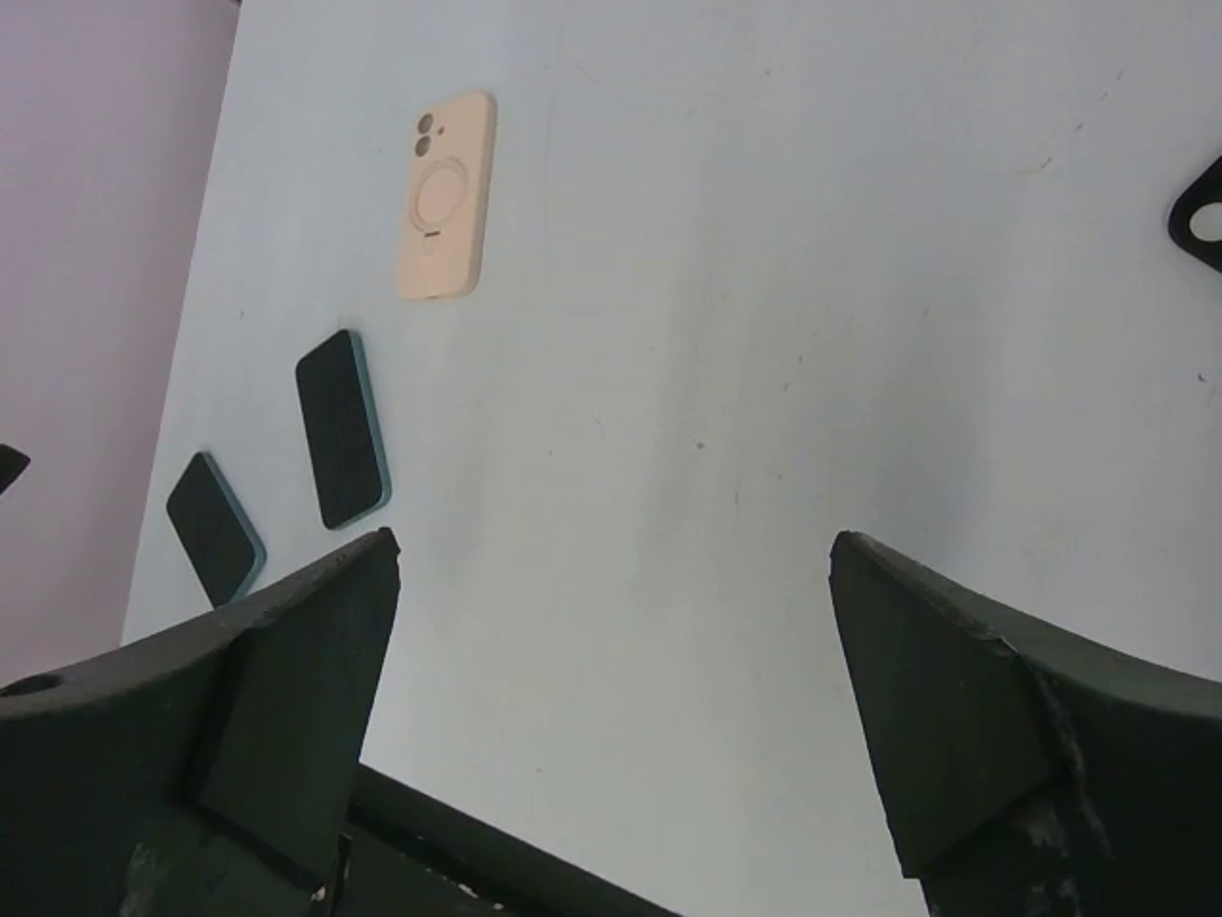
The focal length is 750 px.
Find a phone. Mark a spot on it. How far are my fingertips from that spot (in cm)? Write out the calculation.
Where the fingertips would meet: at (613, 547), depth: about 14.9 cm
Phone: at (455, 132), depth: about 54.0 cm
Ahead = object depth - fingertip depth = 54.0 - 14.9 = 39.1 cm
Right of the fingertips: about -11.8 cm
Down from the fingertips: about -25.7 cm
Total distance = sqrt(ahead^2 + right^2 + down^2) = sqrt(39.1^2 + (-11.8)^2 + (-25.7)^2) = 48.3 cm
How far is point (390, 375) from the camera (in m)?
0.555
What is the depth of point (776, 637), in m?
0.377
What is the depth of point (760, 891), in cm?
36.5
